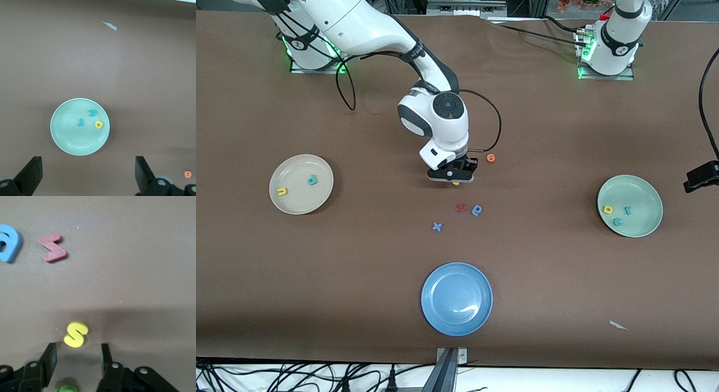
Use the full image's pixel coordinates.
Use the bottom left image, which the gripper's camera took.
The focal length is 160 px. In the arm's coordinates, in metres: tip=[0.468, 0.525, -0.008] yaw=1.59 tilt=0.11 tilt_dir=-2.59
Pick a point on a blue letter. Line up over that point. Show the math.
Blue letter: pixel (4, 242)
Spot straight below the gripper: (79, 351)
Gap right in the image ≈ -0.075 m
Gap up in the image ≈ 0.114 m
Image right, in the arm's axes = (cos(yaw), sin(yaw)) = (cos(1.59), sin(1.59)) = (-0.019, 1.000)
Image up, in the arm's axes = (-sin(yaw), cos(yaw)) = (-1.000, -0.019)
Move = gap right × image right + gap up × image up = -0.075 × (-0.019, 1.000) + 0.114 × (-1.000, -0.019) = (-0.113, -0.077) m
New position = tip + move = (0.468, 0.525) + (-0.113, -0.077) = (0.355, 0.448) m
Length of the move = √((-0.113)² + (-0.077)²) = 0.137 m
Lined up to begin with (within 0.02 m)? 0.137 ≥ 0.02, so no
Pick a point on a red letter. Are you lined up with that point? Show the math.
Red letter: pixel (52, 246)
Spot straight below the gripper: (79, 351)
Gap right in the image ≈ -0.024 m
Gap up in the image ≈ 0.107 m
Image right, in the arm's axes = (cos(yaw), sin(yaw)) = (cos(1.59), sin(1.59)) = (-0.019, 1.000)
Image up, in the arm's axes = (-sin(yaw), cos(yaw)) = (-1.000, -0.019)
Move = gap right × image right + gap up × image up = -0.024 × (-0.019, 1.000) + 0.107 × (-1.000, -0.019) = (-0.107, -0.026) m
New position = tip + move = (0.468, 0.525) + (-0.107, -0.026) = (0.361, 0.499) m
Length of the move = √((-0.107)² + (-0.026)²) = 0.110 m
Lined up (within 0.02 m)? 0.110 ≥ 0.02, so no
